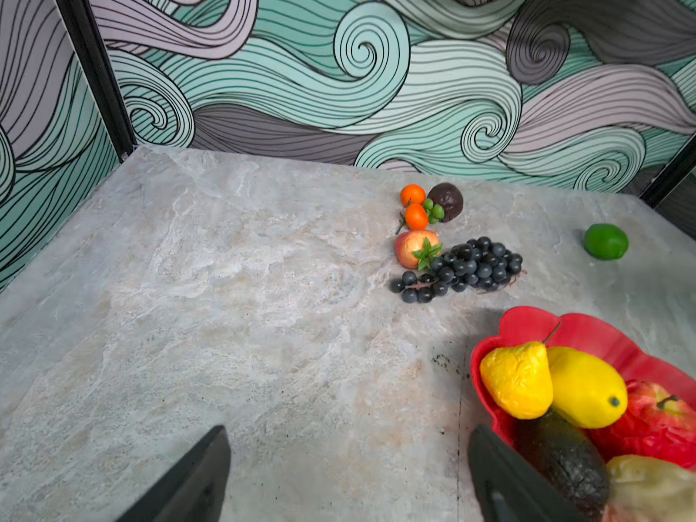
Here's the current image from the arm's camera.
wrist view, how much up or down to line the jaws with the avocado at pixel 553,444 (centimetres)? Use signs: + is up.
Answer:
-13.2
Would moving the gripper 20 cm in its pointing direction leave it still before the lemon at pixel 588,385? Yes or no?
Answer:
no
Current distance from fingertips to the red apple at pixel 660,430 (centimetres)?
Answer:
29.6
how far forward must the claw go to be level with the avocado at pixel 553,444
In centimetres, please.
Answer:
8.5
To center the gripper on the lemon at pixel 588,385, go left or right?
Answer:
right
Measure the sideways offset of the avocado at pixel 553,444 from the jaws. In centimetres, please. Use signs: + is right.
Answer:
16.4
